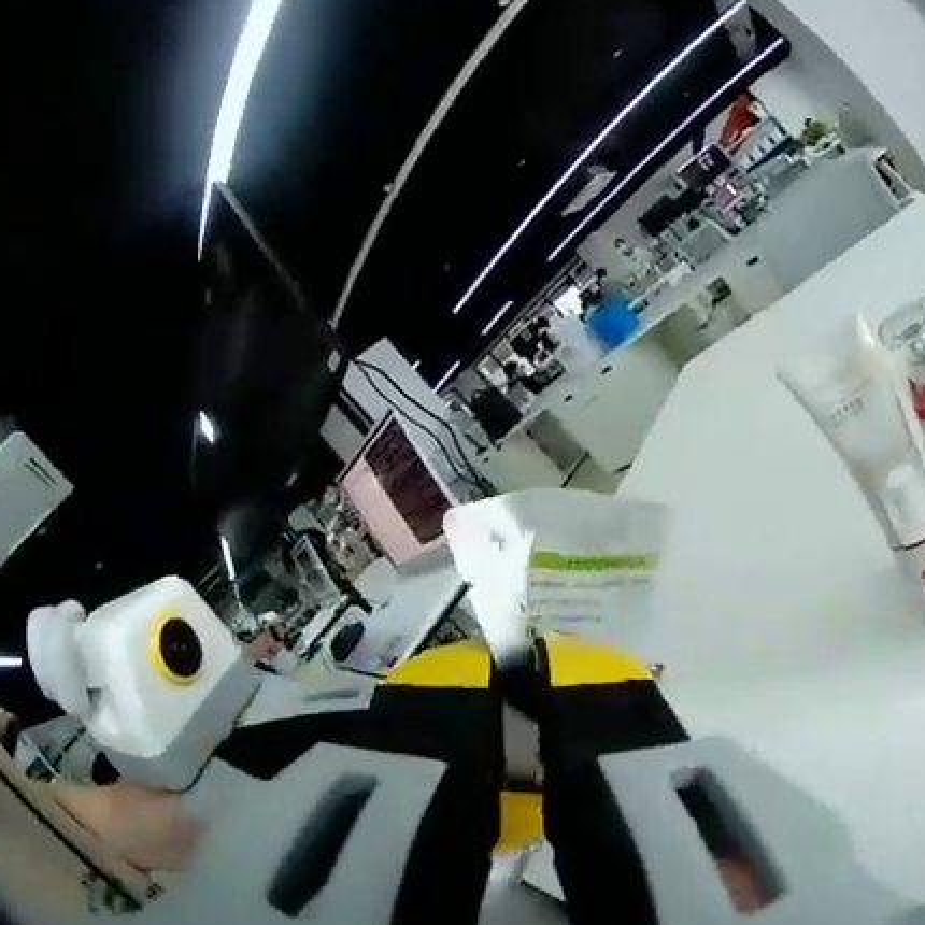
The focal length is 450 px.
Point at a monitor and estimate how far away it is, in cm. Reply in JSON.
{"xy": [392, 487], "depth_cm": 74.1}
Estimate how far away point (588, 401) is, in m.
3.021
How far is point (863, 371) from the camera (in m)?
0.185
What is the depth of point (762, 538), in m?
0.391
